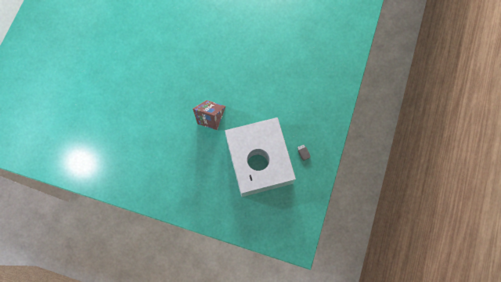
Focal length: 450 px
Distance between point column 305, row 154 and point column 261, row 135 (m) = 0.13
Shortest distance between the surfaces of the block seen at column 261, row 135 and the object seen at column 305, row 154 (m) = 0.03
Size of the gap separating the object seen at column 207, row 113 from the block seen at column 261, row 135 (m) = 0.03
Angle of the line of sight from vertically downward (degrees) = 16
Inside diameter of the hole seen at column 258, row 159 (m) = 0.05
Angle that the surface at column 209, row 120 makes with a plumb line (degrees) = 0
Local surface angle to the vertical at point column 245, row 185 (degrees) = 90
